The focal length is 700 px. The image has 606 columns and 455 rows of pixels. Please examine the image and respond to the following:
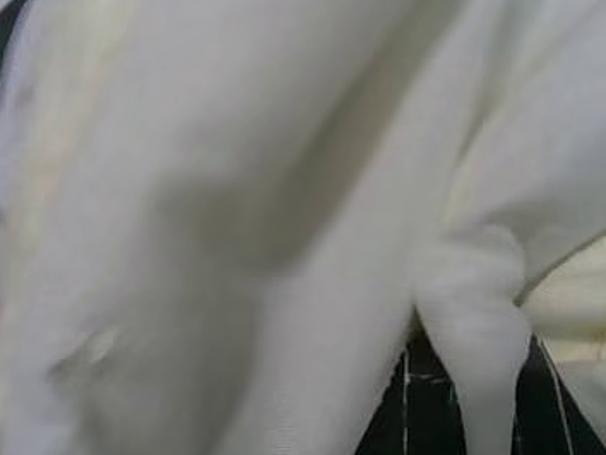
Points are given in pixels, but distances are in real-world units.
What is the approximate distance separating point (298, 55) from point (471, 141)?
28 mm

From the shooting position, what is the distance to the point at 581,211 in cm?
9.5

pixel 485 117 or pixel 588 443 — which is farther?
pixel 485 117

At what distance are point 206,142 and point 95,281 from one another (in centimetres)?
1.9

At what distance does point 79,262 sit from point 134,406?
0.64 inches

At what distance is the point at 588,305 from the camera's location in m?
0.095

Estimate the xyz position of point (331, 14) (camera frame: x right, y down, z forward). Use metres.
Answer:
(0.003, -0.025, 0.082)

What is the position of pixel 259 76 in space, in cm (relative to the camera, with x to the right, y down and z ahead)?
(-0.5, -1.7, 7.9)

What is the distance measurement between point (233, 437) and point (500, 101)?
0.057 meters

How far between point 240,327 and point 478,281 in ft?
0.102

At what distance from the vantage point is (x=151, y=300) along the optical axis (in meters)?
0.077

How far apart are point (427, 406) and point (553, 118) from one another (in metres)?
0.043

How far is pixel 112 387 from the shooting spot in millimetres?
74

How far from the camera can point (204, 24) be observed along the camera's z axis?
0.080 m

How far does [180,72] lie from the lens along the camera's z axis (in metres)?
0.078

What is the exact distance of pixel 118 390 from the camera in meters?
0.075

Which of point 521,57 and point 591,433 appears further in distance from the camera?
point 521,57

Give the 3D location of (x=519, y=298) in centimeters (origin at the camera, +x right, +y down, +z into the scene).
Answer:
(3.1, 1.0, 9.7)

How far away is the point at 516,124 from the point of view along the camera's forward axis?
0.307 feet

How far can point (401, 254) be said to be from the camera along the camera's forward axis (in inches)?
3.55
